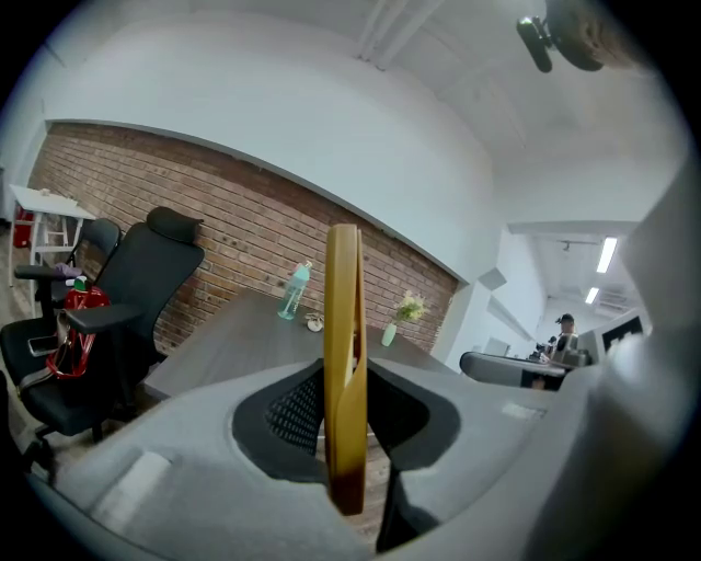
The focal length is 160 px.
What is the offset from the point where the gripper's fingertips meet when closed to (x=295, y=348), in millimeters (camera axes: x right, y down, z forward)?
(-177, 172, 377)

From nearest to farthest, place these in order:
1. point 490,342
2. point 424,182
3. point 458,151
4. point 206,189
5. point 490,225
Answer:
point 206,189, point 424,182, point 458,151, point 490,225, point 490,342

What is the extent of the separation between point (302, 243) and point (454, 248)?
47.18 inches

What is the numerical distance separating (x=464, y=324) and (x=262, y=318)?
5.460ft

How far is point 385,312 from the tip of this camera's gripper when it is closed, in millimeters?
1176

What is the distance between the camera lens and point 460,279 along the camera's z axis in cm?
140.1

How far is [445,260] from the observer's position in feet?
4.005

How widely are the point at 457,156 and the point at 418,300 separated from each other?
1484 millimetres

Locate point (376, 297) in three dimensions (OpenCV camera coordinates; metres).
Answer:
(0.201, 0.141, 1.186)

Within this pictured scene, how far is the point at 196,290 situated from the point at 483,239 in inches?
93.13

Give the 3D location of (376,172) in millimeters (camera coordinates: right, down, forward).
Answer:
(172, -657, 918)

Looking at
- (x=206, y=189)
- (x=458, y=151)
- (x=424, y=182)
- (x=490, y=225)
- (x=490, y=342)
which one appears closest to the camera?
(x=206, y=189)

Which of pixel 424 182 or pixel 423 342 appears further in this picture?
pixel 423 342

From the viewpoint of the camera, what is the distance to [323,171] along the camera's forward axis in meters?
0.810

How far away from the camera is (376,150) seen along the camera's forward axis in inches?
35.33

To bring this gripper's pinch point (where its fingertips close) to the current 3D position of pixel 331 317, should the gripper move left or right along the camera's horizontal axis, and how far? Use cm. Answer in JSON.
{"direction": "left", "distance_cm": 1.7}

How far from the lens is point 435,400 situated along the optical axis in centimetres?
5.3

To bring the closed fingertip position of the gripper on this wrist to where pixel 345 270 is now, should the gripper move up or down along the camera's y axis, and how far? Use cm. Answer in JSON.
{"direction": "up", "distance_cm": 5.8}

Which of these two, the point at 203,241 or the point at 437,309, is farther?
the point at 437,309

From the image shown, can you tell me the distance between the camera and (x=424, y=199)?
42.36 inches

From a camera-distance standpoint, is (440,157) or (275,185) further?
(440,157)

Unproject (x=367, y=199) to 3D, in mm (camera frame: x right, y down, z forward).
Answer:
(112, -465, 924)

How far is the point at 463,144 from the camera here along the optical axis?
121.1 centimetres

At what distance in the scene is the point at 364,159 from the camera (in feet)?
2.885

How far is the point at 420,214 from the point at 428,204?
0.429ft

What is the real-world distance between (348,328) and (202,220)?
1022 mm

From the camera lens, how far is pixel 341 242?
0.099m
